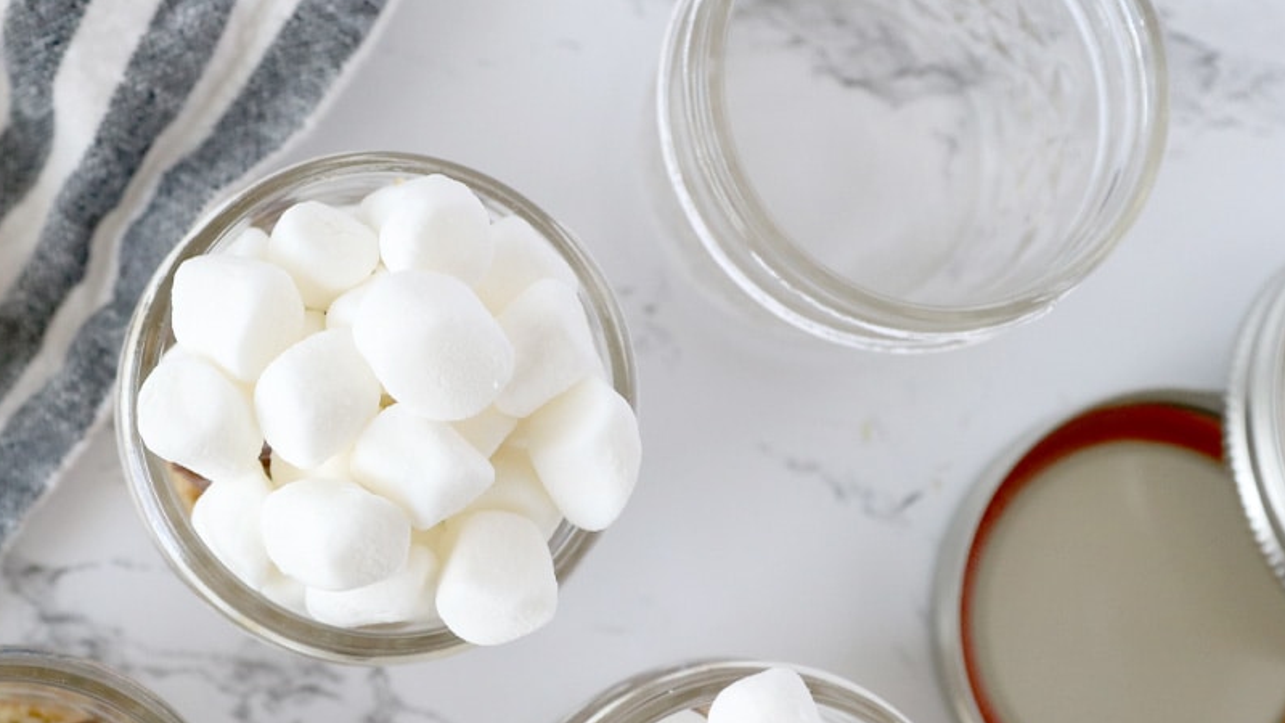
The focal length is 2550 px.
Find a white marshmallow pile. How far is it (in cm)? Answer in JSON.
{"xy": [391, 410], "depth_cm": 30.9}
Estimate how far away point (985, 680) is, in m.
0.375
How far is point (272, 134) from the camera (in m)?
0.368
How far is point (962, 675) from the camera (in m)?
0.369
